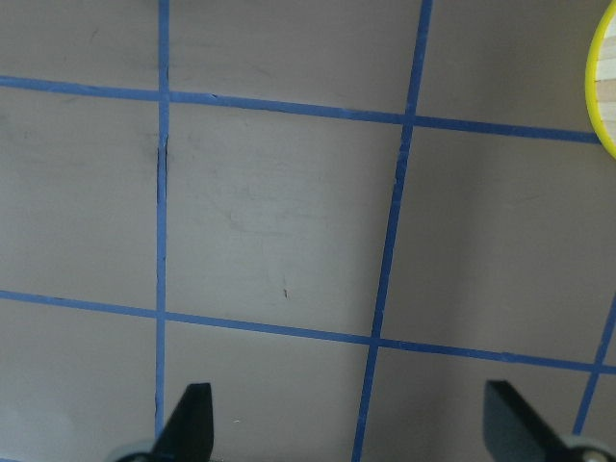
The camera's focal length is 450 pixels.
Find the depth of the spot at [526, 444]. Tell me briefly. The range from the camera to the spot at [526, 444] is 0.117 m.
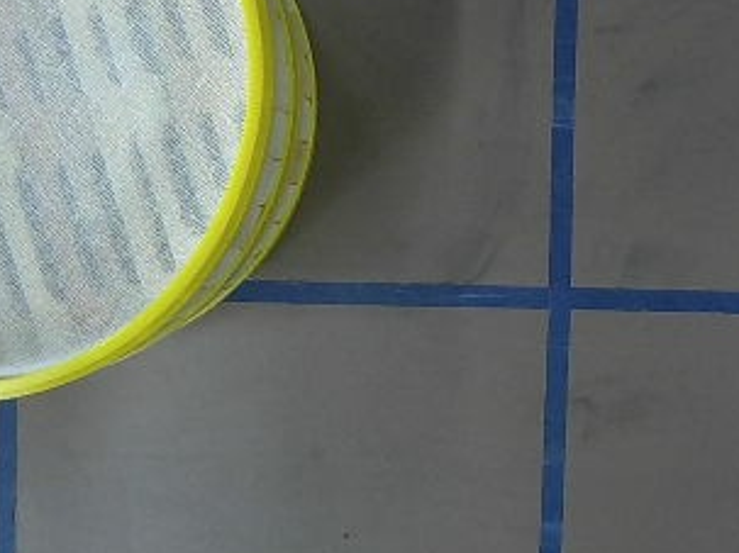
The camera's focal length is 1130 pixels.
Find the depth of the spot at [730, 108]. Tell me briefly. The range from the camera to the spot at [730, 108] is 0.481 m.
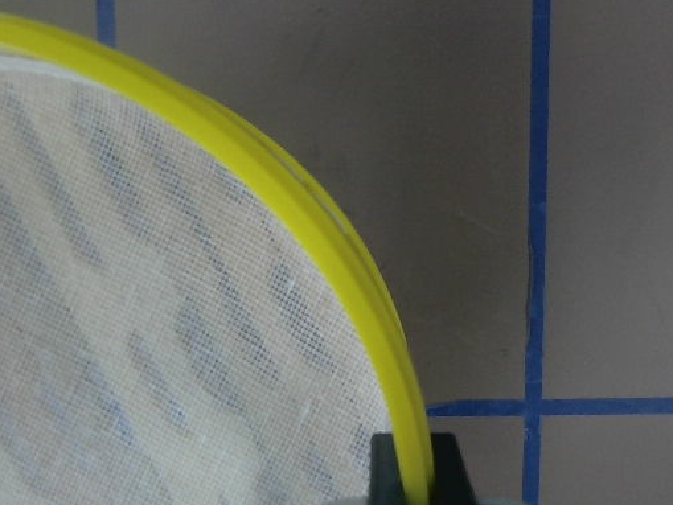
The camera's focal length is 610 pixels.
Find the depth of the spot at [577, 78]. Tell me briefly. The range from the camera to the spot at [577, 78] is 0.325 m.
